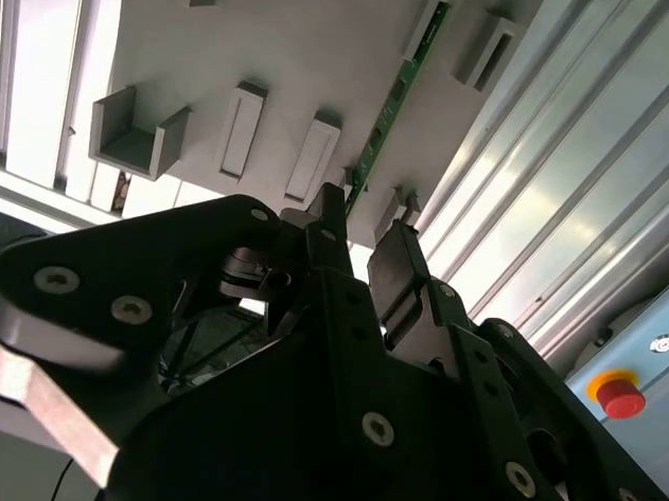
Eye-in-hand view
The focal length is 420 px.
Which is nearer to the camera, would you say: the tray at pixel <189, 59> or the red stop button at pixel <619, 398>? Comparing the tray at pixel <189, 59> with the red stop button at pixel <619, 398>, the nearer to the camera is the tray.
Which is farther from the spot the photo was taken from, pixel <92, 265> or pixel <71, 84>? Ranking pixel <92, 265> and pixel <71, 84> by depth, the farther comes out as pixel <71, 84>.
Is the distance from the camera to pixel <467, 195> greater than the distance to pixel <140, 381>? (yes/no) yes
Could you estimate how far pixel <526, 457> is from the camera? The camera sees pixel <526, 457> at a depth of 72 mm.
